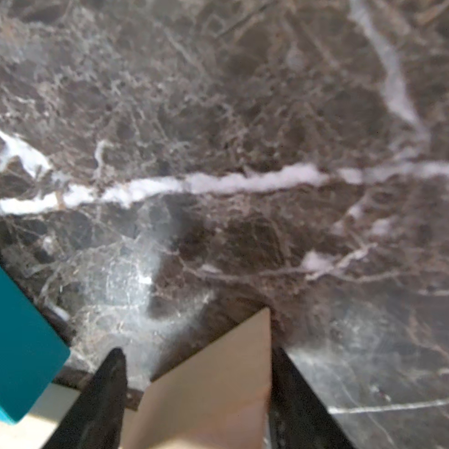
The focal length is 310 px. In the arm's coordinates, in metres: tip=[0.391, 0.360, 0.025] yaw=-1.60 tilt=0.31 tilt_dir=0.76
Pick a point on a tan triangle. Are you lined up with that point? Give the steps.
Tan triangle: pixel (214, 385)
Spot straight below the gripper: (195, 367)
Gap right in the image ≈ 0.007 m
Gap up in the image ≈ 0.000 m
Image right, in the arm's axes = (cos(yaw), sin(yaw)) = (cos(-1.60), sin(-1.60)) = (-0.029, -1.000)
Image up, in the arm's axes = (-sin(yaw), cos(yaw)) = (1.000, -0.029)
Move = gap right × image right + gap up × image up = 0.007 × (-0.029, -1.000) + 0.000 × (1.000, -0.029) = (0.000, -0.007) m
New position = tip + move = (0.391, 0.360) + (0.000, -0.007) = (0.391, 0.353) m
Distance to move = √(0.000² + (-0.007)²) = 0.007 m
Lined up (within 0.02 m)? 0.007 < 0.02, so yes
